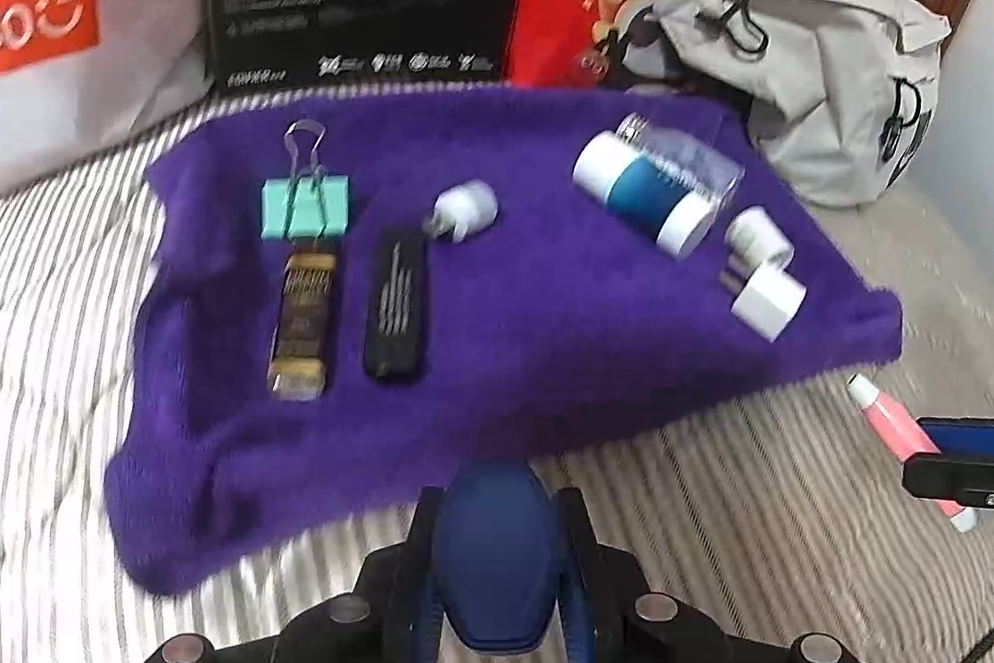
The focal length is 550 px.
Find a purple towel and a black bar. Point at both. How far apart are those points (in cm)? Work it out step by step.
Purple towel: at (554, 369), depth ~ 22.9 cm
Black bar: at (400, 315), depth ~ 21.8 cm
Gap across the image ~ 6.7 cm
Depth gap = 22.9 - 21.8 = 1.1 cm
Total distance = sqrt(gap across the image**2 + depth gap**2) = sqrt(6.7**2 + 1.1**2) = 6.8 cm
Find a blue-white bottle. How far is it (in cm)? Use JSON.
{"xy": [643, 186], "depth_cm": 26.7}
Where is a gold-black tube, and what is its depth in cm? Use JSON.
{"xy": [303, 326], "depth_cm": 20.9}
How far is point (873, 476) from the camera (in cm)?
22.8
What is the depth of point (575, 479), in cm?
20.7
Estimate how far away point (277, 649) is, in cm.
6.7
